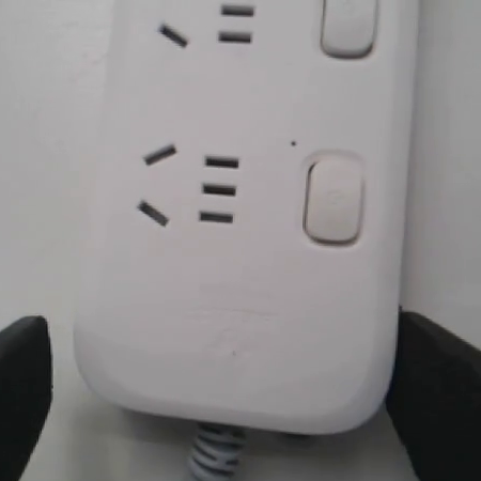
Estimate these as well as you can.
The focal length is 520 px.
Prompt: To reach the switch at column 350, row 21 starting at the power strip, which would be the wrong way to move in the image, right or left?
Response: left

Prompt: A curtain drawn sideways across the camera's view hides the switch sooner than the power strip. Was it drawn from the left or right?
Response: right

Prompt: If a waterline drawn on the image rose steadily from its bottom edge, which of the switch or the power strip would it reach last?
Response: the switch

